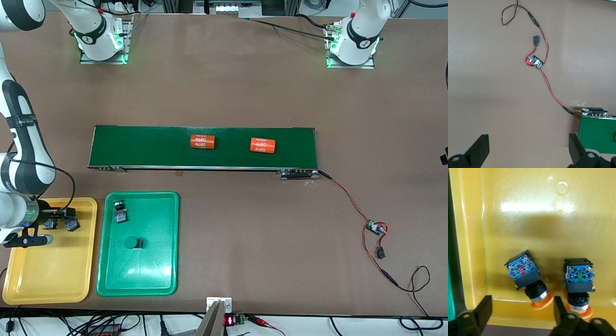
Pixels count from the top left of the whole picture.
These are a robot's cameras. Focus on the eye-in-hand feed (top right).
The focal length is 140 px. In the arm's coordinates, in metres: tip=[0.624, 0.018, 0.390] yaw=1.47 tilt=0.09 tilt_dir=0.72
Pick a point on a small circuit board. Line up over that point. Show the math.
Small circuit board: at (535, 62)
Spot straight below the gripper: (529, 86)
Gap right in the image ≈ 0.026 m
Gap up in the image ≈ 0.097 m
Image right, in the arm's axes = (cos(yaw), sin(yaw)) = (cos(1.47), sin(1.47)) = (0.101, 0.995)
Image up, in the arm's axes = (-sin(yaw), cos(yaw)) = (-0.995, 0.101)
Move = gap right · image right + gap up · image up = 0.026 · (0.101, 0.995) + 0.097 · (-0.995, 0.101) = (-0.094, 0.036) m
New position = tip + move = (0.624, 0.018) + (-0.094, 0.036) = (0.530, 0.054) m
Distance to move = √((-0.094)² + 0.036²) = 0.101 m
Lined up to begin with (within 0.02 m)? 0.101 ≥ 0.02, so no
